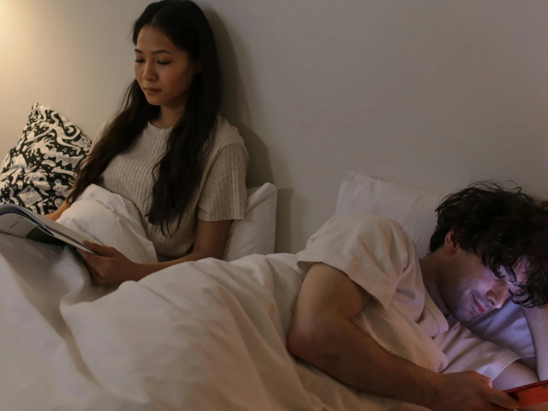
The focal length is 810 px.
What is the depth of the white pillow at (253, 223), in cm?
220.9
